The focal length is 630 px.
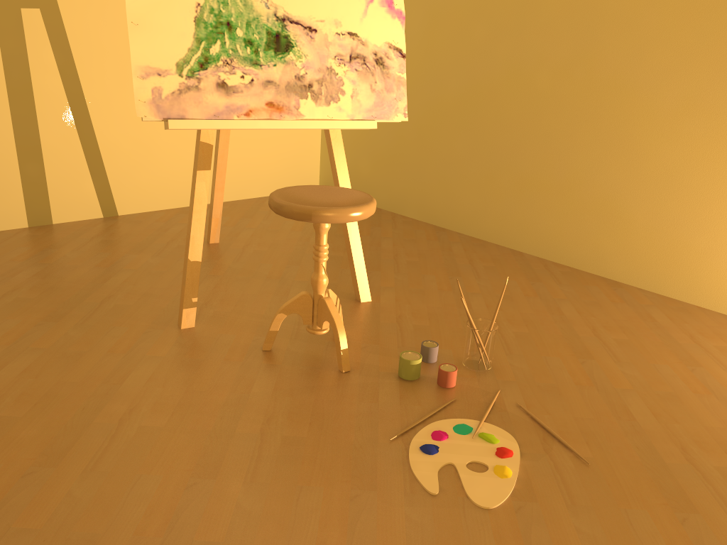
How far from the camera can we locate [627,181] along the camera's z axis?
2975 millimetres

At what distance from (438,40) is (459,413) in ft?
8.13

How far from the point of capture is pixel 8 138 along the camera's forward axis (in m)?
3.16

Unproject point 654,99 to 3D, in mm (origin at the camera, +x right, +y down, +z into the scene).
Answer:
(1302, -774, 2820)

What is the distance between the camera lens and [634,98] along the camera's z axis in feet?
9.46

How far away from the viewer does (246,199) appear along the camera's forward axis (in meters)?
4.22

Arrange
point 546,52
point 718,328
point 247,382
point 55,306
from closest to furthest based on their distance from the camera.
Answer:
point 247,382 → point 55,306 → point 718,328 → point 546,52

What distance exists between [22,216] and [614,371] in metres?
2.96

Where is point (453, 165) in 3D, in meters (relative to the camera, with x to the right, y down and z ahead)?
(0.53, -0.63, 3.71)

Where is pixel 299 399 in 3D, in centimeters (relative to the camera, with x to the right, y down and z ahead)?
(-19, 38, 189)

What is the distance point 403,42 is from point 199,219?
107cm

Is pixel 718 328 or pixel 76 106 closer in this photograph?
pixel 718 328

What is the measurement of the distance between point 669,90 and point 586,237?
78 centimetres

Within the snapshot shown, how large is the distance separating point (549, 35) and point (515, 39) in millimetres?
197

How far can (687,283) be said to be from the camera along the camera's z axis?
113 inches

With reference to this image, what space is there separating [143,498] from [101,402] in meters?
0.47

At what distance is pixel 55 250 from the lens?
3.02 meters

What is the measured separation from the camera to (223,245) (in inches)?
128

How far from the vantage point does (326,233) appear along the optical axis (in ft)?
6.74

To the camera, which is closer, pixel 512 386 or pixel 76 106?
pixel 512 386

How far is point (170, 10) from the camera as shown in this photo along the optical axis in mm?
2077

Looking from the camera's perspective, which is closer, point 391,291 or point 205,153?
point 205,153

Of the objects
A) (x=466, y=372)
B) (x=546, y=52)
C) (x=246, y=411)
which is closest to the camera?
(x=246, y=411)
